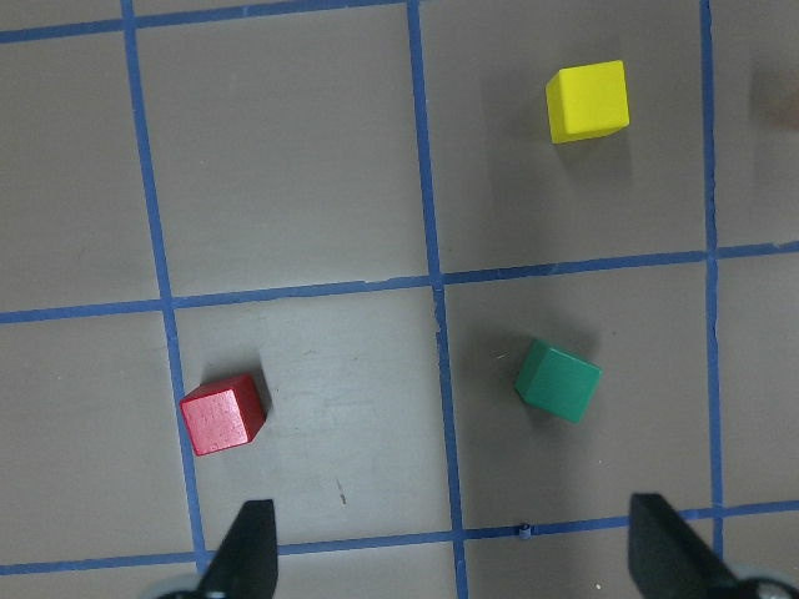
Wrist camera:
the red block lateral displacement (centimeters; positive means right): -16
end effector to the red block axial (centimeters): 31
